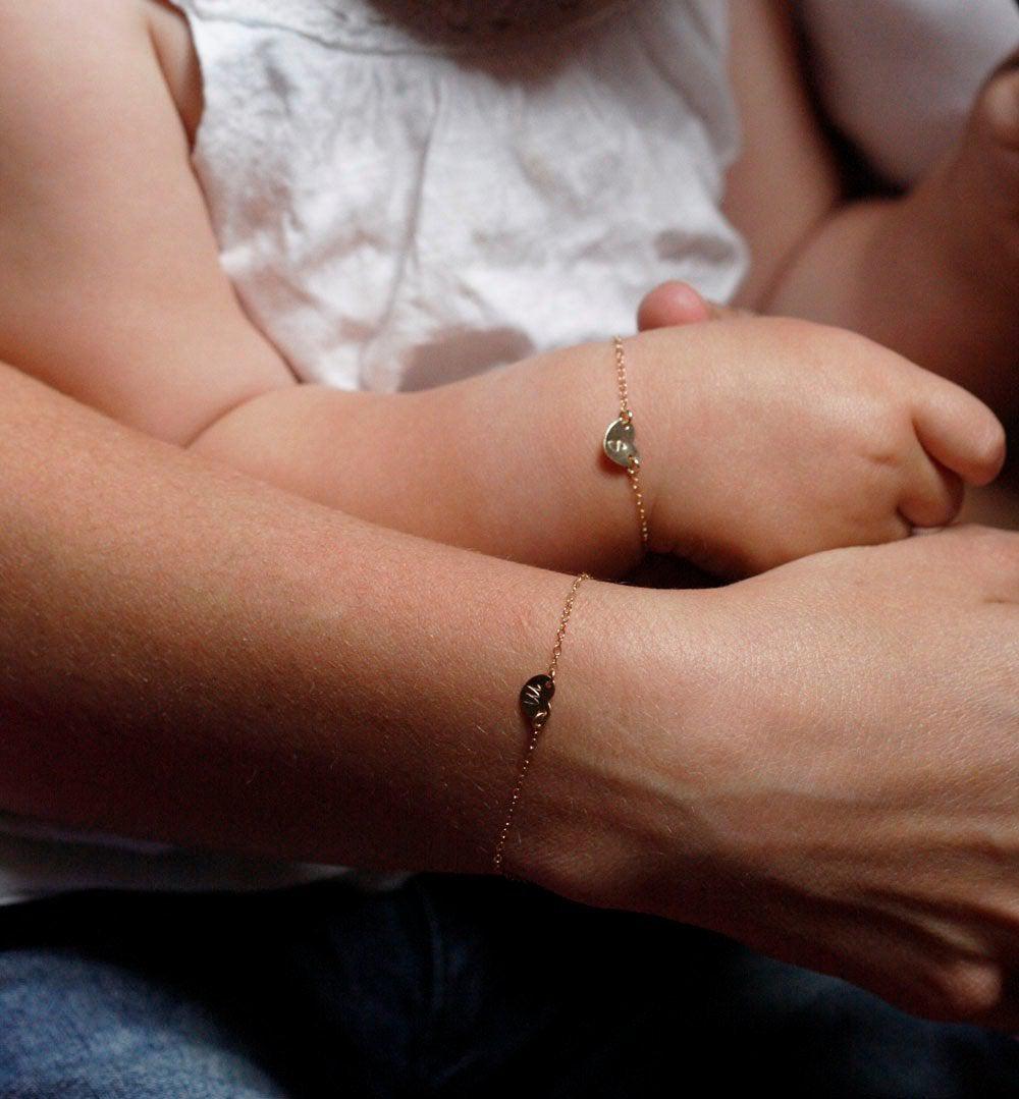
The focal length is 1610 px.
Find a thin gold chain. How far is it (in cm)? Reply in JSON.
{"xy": [534, 733], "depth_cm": 27.5}
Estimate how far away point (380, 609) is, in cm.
27.3
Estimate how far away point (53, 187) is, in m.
0.295
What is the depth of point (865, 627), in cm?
28.5
